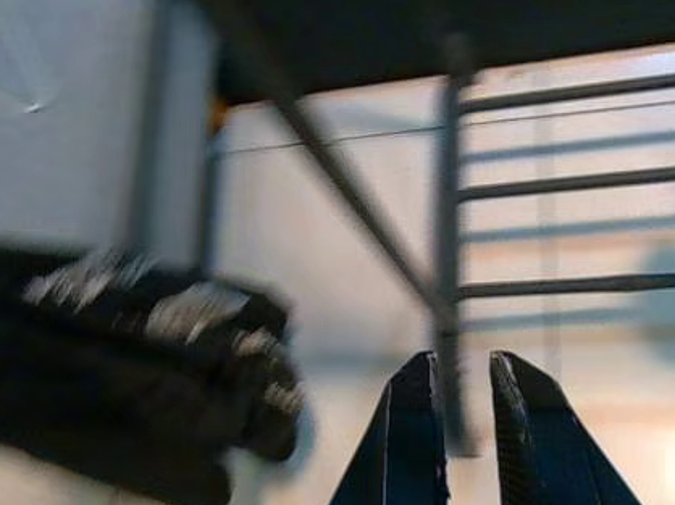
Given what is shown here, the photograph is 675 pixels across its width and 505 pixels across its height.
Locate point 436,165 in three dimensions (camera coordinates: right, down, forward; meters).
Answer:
(0.125, -0.110, 0.820)

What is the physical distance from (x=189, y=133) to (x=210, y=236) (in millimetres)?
158

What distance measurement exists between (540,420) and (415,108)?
805 mm

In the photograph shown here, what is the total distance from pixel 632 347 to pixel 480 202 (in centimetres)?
24.6

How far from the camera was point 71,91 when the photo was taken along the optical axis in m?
0.575

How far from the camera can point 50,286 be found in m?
0.436

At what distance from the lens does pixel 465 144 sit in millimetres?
812

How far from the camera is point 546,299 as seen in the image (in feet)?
2.308

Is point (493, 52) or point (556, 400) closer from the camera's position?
point (556, 400)

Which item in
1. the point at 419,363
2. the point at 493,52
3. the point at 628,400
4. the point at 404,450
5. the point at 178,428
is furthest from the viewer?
the point at 493,52

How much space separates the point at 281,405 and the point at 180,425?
0.342 feet

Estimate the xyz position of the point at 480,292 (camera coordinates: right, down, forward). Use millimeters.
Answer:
(159, 44, 712)

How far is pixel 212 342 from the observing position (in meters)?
0.474

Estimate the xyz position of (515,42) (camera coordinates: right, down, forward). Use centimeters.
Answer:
(23.1, -27.2, 83.7)

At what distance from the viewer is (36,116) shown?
0.566 metres

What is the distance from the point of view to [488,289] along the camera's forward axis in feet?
2.321

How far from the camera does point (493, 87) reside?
0.833m

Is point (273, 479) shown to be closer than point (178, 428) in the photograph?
No

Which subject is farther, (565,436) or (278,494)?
(278,494)

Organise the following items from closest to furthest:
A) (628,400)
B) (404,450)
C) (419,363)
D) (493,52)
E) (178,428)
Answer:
(404,450)
(419,363)
(178,428)
(628,400)
(493,52)

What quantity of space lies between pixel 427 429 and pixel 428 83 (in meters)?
0.829

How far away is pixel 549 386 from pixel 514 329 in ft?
2.080

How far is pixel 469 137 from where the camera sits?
815 mm
